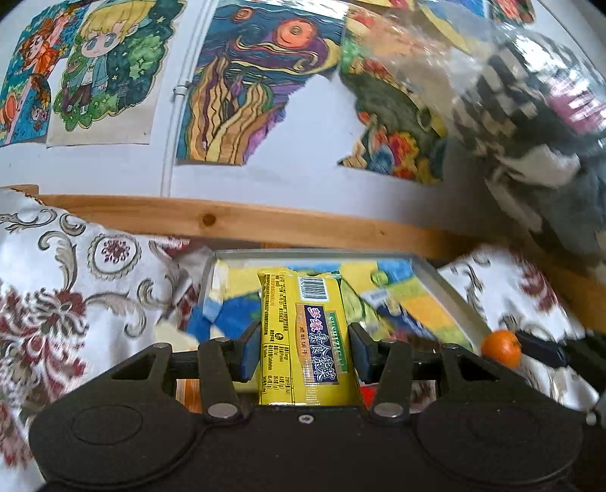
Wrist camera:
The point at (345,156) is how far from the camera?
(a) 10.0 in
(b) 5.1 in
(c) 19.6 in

(c)

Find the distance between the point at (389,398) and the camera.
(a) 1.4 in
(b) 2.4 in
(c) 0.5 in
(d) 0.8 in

(b)

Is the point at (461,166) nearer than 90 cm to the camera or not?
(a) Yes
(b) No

(a)

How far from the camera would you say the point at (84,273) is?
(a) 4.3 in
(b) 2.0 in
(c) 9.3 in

(c)

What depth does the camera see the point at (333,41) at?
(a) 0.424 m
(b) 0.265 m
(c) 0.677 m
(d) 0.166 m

(a)

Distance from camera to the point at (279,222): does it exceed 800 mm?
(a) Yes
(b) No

(b)

